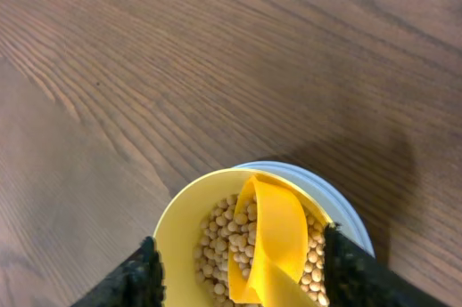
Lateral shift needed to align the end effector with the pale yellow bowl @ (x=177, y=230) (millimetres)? 35 mm left
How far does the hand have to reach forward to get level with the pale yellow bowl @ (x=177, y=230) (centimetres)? About 7.7 cm
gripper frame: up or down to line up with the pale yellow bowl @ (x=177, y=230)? Down
